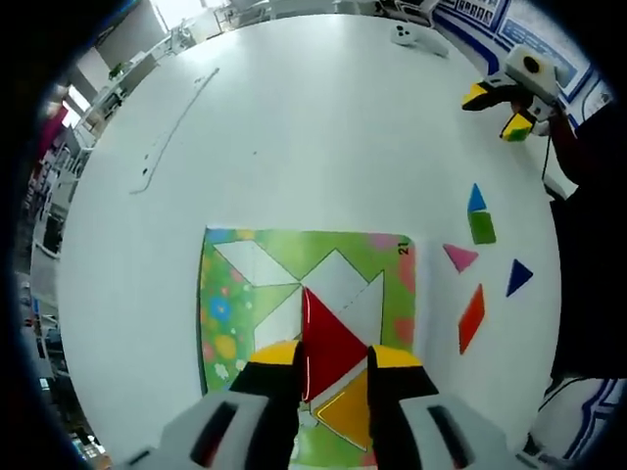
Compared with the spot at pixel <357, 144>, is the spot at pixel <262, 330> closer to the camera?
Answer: yes
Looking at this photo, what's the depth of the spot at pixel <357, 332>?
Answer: 12.3 centimeters
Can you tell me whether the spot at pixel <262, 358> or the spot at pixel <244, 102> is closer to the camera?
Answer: the spot at pixel <262, 358>
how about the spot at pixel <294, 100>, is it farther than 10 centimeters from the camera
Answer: yes
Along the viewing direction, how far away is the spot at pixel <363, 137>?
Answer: 18.8 centimeters
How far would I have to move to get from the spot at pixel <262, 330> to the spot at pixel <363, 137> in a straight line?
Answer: 19.8 centimeters
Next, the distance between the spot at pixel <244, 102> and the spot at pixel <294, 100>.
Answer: 7.4 centimeters
